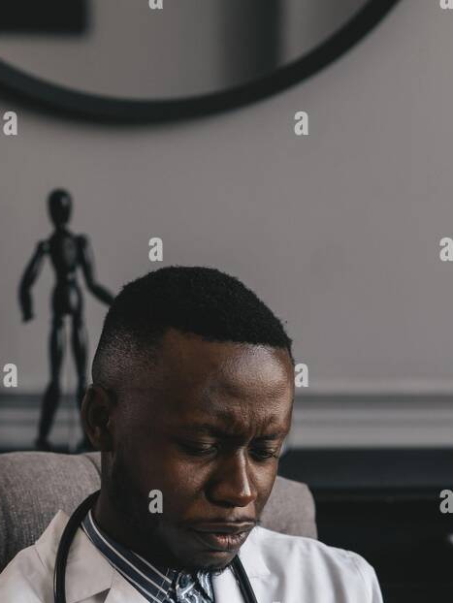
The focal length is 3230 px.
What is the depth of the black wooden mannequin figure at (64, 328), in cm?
411.4
